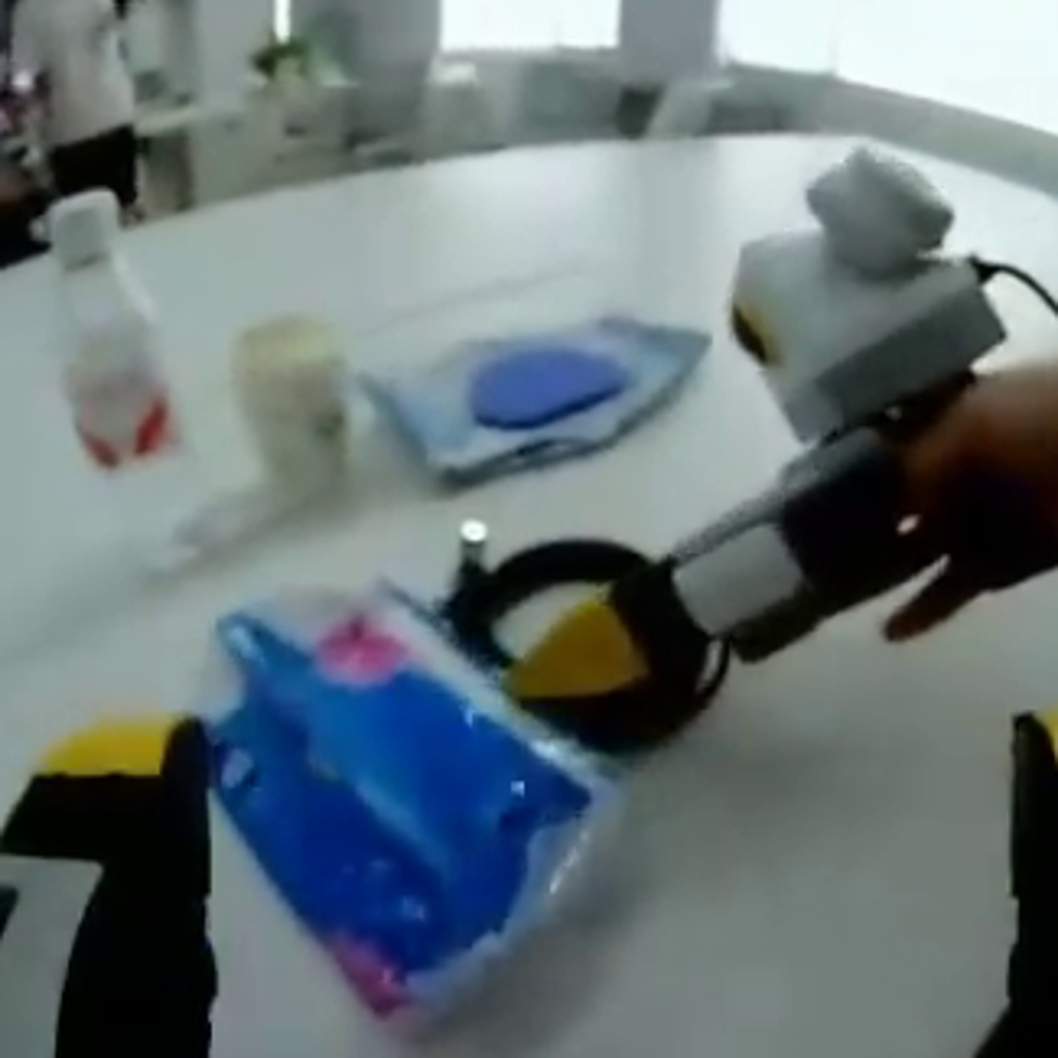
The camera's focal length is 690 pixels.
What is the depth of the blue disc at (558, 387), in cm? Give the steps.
Physical size ≈ 9.8 cm
Edges: (470, 387), (626, 387)
Apparent size = 626 − 470 = 156 px
Distance from the camera = focal length × physical size / apparent size = 690 × 9.8 / 156 = 43.3 cm
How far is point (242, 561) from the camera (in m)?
0.295
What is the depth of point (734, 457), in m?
0.393
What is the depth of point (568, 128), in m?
2.518
